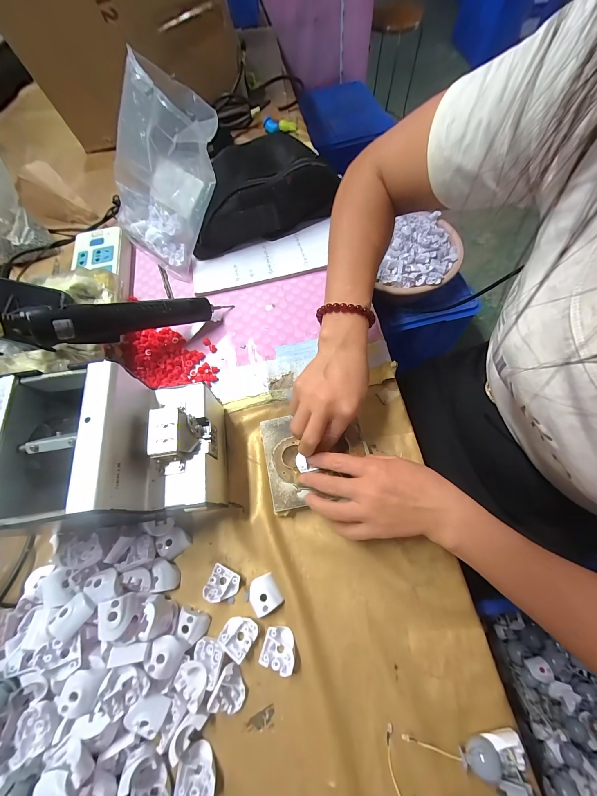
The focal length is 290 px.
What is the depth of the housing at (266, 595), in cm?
29.4
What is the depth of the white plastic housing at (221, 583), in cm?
30.2
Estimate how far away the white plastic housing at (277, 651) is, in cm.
27.7
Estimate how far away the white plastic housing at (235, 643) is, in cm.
28.4
